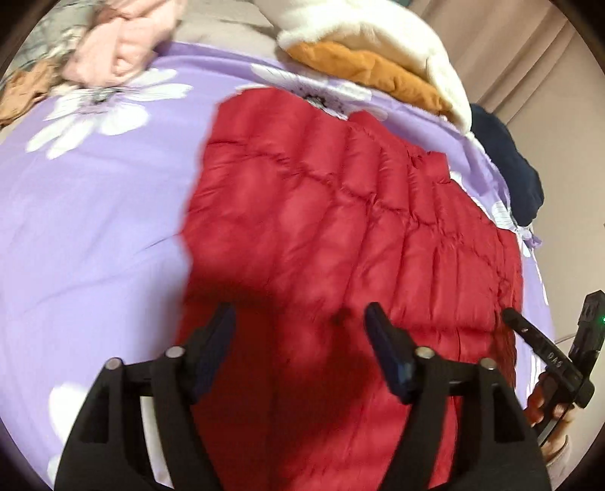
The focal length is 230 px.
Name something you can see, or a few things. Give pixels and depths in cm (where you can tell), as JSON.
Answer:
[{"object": "purple flowered bedsheet", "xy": [95, 234]}, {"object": "red quilted puffer jacket", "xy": [321, 227], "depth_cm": 15.2}, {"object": "pink garment", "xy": [117, 49]}]

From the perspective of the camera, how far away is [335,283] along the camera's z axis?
0.140 m

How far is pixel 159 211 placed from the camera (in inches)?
6.01

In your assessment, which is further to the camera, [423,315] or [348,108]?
[348,108]

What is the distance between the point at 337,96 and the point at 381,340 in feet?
1.157

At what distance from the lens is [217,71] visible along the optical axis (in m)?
0.279

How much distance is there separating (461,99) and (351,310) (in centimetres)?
52.7

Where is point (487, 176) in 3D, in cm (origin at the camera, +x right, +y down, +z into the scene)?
(41.3, -15.6, 38.0)

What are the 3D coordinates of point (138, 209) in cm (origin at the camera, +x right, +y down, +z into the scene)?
(-12.8, -2.8, 14.6)

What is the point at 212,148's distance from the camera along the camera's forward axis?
151mm

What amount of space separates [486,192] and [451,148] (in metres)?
0.166

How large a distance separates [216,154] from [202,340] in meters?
0.127

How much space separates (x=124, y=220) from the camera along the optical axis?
138 mm

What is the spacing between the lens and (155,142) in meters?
0.181

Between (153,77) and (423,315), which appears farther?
(153,77)

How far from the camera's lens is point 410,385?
6.3 centimetres

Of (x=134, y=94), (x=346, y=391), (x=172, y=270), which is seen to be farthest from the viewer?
(x=134, y=94)

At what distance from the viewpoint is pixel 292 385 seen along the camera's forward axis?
0.361 feet
